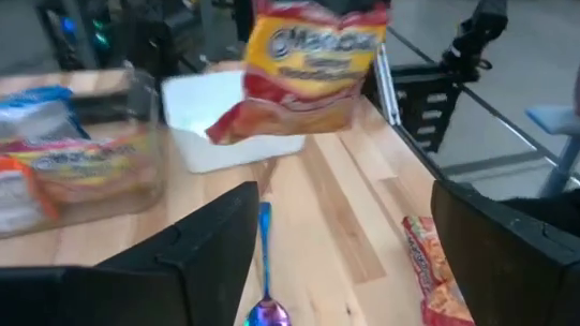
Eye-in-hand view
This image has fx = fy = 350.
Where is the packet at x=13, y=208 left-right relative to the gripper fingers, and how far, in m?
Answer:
Left: 0.338 metres
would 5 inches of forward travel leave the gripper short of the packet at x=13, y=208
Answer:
Yes
